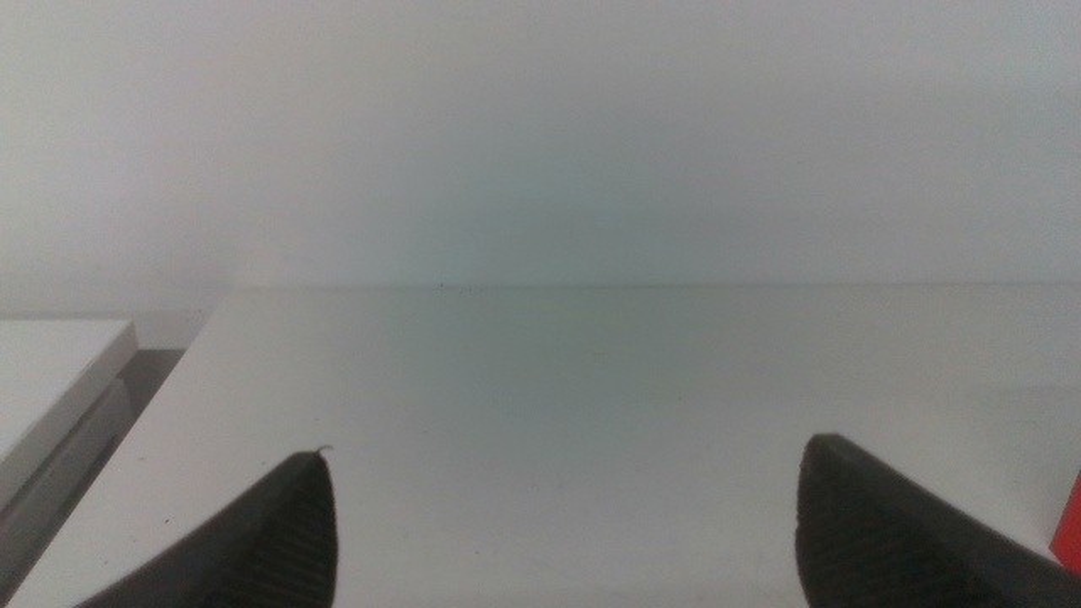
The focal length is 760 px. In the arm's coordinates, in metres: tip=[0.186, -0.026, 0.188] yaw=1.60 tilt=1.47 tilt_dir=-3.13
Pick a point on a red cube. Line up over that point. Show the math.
Red cube: pixel (1073, 524)
Spot straight below the gripper: below the picture
Gap right in the picture ≈ 0.256 m
Gap up in the picture ≈ 0.176 m
Picture right, in the arm's axes = (cos(yaw), sin(yaw)) = (cos(1.60), sin(1.60)) = (-0.029, 1.000)
Picture up, in the arm's axes = (-sin(yaw), cos(yaw)) = (-1.000, -0.029)
Move = gap right × picture right + gap up × picture up = 0.256 × (-0.029, 1.000) + 0.176 × (-1.000, -0.029) = (-0.183, 0.251) m
Target = tip + move = (0.186, -0.026) + (-0.183, 0.251) = (0.003, 0.225) m
Length of the move = √((-0.183)² + 0.251²) = 0.311 m
Lined up before moving (within 0.02 m)? 0.311 ≥ 0.02, so no
